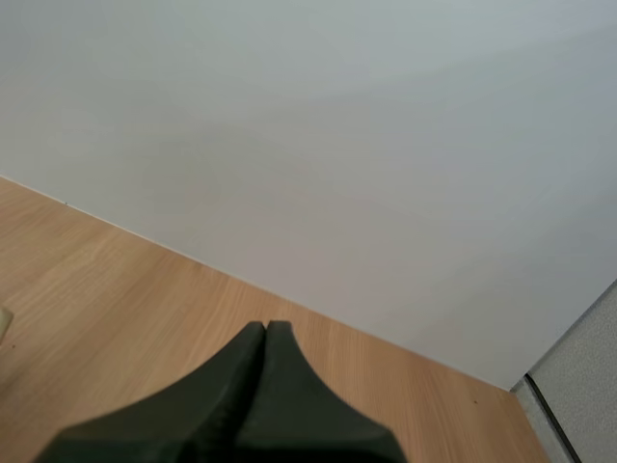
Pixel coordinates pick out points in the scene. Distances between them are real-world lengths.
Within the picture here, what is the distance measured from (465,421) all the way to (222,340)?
345 millimetres

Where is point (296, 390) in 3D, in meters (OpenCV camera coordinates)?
(-0.003, 0.030, 0.073)

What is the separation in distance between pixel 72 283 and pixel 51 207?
16.0 centimetres

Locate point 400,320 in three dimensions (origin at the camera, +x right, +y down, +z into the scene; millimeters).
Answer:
(136, 129, 566)

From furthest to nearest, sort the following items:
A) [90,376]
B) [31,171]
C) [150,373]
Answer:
[31,171] → [150,373] → [90,376]

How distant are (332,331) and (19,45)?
539 millimetres

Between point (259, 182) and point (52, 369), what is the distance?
0.298 m

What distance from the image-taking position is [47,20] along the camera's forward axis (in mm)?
429

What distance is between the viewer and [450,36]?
15.72 inches

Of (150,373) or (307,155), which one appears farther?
(307,155)

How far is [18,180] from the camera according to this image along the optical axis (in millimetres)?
528

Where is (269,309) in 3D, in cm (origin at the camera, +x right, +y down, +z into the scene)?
(-5.9, 10.5, 53.2)

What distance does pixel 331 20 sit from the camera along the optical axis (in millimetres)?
402

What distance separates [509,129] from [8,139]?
2.123 ft

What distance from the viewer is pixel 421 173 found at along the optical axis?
0.466 metres

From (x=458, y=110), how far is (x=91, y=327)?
0.469 meters

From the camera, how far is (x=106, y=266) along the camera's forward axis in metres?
0.468

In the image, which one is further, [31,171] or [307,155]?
[31,171]

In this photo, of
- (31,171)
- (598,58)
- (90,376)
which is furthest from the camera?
(31,171)

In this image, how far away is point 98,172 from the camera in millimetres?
509

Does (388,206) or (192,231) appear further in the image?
(192,231)

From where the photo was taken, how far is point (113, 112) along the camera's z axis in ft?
1.541

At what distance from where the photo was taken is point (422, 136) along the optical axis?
44.7 cm
